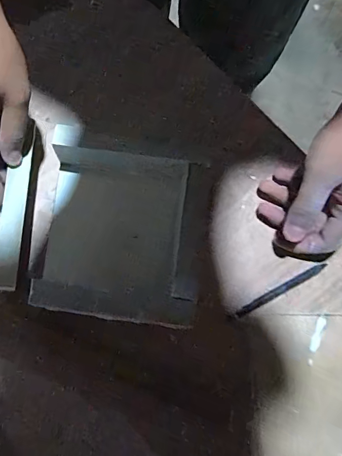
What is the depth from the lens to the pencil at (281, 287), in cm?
34.6
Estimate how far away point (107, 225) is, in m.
0.346
